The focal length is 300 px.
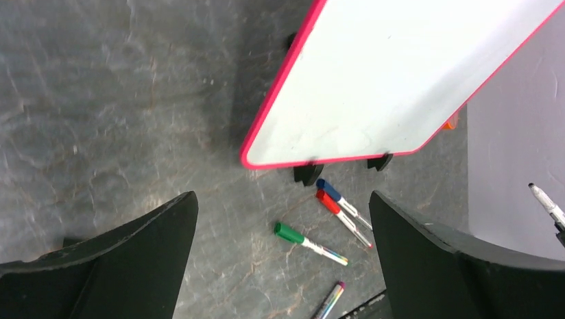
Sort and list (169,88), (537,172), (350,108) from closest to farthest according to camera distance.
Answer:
(169,88)
(350,108)
(537,172)

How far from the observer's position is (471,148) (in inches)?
30.06

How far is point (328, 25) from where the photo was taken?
0.19 m

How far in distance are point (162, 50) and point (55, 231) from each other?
0.508ft

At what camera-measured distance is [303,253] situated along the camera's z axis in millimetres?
351

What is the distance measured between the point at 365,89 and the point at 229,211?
0.17 m

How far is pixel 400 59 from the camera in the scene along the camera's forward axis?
0.26 metres

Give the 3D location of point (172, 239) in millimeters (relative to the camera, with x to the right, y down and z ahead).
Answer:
(-45, 33, 122)

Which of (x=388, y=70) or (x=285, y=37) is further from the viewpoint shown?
(x=285, y=37)

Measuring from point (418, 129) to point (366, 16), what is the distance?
0.26 meters

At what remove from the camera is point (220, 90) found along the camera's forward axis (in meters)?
0.28

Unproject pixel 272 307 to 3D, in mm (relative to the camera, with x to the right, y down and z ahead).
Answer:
(-11, 160, 320)

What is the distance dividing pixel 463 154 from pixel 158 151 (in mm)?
723

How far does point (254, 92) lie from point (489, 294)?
0.27 m

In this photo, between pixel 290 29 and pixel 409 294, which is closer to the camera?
pixel 409 294

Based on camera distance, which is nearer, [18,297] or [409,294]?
[18,297]

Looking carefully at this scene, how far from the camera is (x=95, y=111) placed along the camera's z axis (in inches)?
8.43

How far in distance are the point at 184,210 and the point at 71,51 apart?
15.6 centimetres

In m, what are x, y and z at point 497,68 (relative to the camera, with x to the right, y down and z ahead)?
(0.293, -0.124, 0.396)

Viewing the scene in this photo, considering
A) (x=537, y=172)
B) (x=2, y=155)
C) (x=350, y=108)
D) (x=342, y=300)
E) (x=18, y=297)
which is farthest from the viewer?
(x=537, y=172)

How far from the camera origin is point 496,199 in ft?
2.40

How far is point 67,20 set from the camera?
203 mm

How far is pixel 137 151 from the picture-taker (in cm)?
23.2
